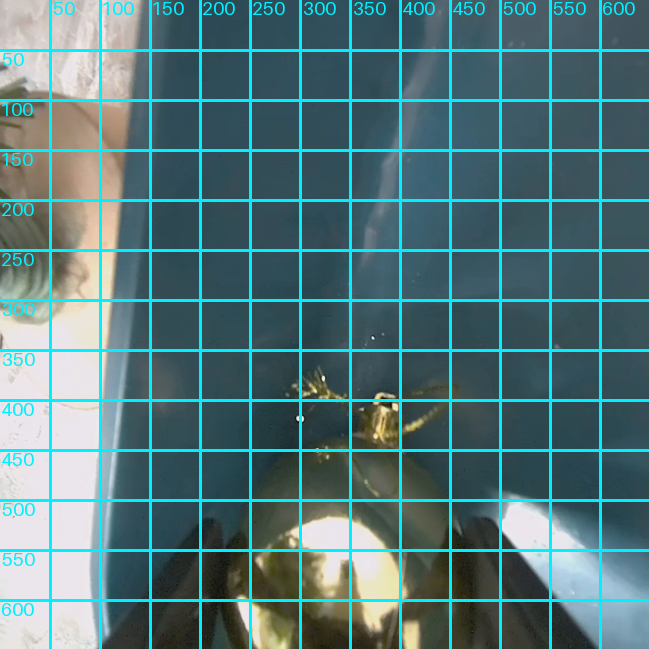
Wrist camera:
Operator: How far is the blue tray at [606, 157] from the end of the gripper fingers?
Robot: 9.4 cm.
